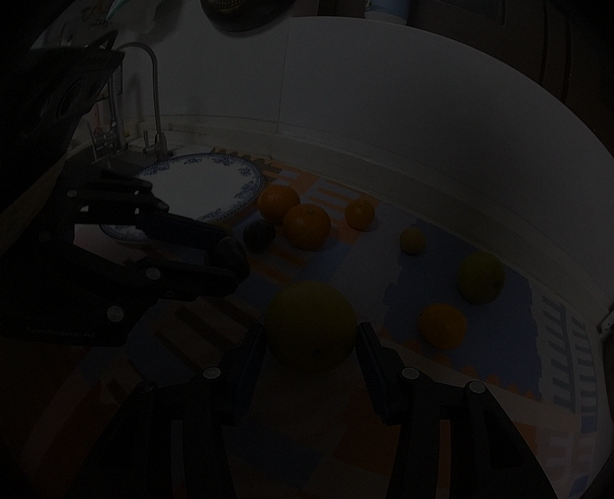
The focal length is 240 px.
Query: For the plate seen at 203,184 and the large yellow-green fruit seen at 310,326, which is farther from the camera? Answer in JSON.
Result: {"value": "plate"}
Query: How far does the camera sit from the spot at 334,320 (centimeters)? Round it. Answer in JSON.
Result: {"value_cm": 10}
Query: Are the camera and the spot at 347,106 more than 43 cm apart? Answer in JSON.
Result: {"value": false}
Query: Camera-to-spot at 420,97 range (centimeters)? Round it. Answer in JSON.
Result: {"value_cm": 21}
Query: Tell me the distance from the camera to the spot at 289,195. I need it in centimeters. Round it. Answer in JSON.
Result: {"value_cm": 21}
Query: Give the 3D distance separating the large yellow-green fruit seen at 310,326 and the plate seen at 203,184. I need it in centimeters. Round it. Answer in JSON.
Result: {"value_cm": 25}
